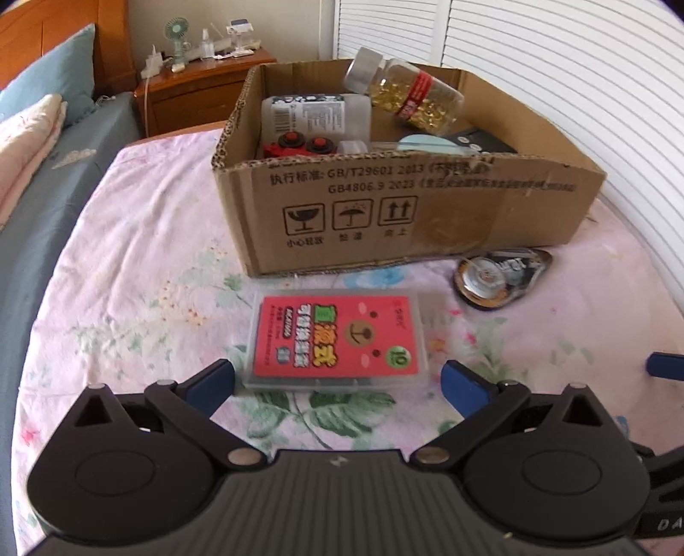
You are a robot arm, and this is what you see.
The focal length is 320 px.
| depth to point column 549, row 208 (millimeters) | 171 |
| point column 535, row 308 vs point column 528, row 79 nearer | point column 535, row 308 |
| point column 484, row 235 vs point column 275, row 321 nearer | point column 275, row 321 |
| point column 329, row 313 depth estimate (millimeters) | 160 |
